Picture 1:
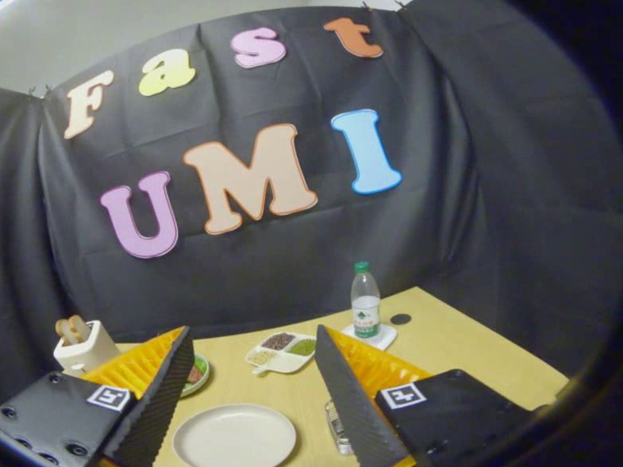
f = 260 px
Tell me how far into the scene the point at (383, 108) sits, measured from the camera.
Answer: It's about 74.7 centimetres away.
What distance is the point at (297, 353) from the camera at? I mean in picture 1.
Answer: It's about 57.3 centimetres away.
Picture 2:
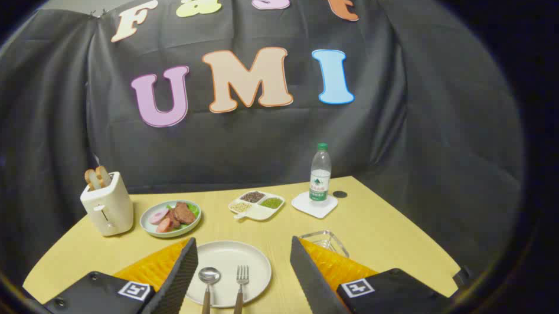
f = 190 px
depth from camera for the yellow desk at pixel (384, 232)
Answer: The depth is 46.2 centimetres.
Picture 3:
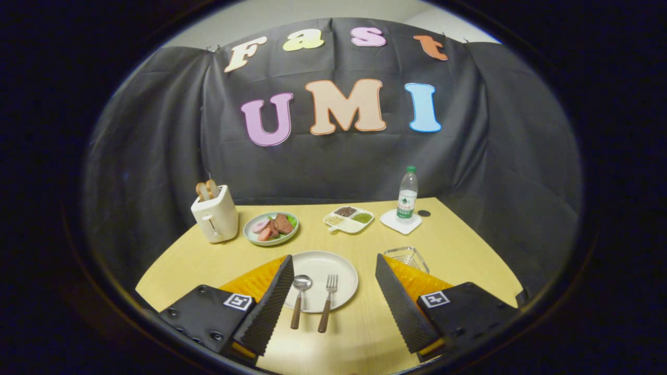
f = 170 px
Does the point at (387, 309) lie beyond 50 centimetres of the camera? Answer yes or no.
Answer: no
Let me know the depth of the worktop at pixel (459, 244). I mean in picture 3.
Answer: The depth is 43.3 centimetres.
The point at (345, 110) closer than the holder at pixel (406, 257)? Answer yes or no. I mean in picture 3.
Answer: no
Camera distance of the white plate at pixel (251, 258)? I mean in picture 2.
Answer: It's roughly 38.6 centimetres from the lens.
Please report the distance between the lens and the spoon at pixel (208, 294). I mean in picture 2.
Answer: It's about 25.2 centimetres away.
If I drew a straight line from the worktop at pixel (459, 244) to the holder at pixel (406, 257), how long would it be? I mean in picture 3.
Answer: My estimate is 21.0 centimetres.
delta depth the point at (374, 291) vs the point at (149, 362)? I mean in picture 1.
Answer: The point at (374, 291) is 43.9 centimetres farther back.
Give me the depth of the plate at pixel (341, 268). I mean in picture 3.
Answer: Roughly 40.3 centimetres from the viewpoint.
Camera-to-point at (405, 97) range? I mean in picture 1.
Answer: Looks like 74.7 centimetres.
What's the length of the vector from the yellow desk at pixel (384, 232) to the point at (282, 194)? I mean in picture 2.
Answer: Somewhere around 42.2 centimetres.
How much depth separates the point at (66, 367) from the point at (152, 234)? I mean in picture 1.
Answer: Depth difference is 41.3 centimetres.
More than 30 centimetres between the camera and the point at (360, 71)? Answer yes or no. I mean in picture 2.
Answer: yes
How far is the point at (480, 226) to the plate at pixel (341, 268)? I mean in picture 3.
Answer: It's about 100.4 centimetres.
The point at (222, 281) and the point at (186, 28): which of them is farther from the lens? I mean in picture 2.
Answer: Looks like the point at (186, 28).
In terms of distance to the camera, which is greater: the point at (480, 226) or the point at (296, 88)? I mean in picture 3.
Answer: Farther: the point at (480, 226)
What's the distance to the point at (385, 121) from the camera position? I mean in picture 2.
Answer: Roughly 85.4 centimetres from the viewpoint.
